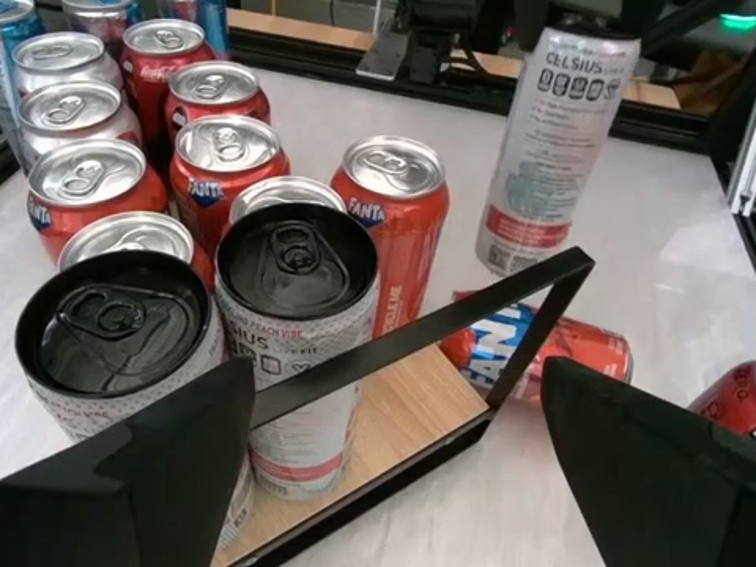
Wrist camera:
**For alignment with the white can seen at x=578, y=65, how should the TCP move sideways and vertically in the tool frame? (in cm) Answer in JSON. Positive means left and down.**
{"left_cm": -10.7, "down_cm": -7.4}

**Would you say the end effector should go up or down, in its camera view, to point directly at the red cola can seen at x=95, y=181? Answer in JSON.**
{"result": "up"}

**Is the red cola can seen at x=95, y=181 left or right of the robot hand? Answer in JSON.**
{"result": "left"}

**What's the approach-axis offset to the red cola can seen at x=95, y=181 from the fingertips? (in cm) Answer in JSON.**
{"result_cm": 14.6}

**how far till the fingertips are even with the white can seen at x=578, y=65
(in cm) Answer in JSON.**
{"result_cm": 18.3}

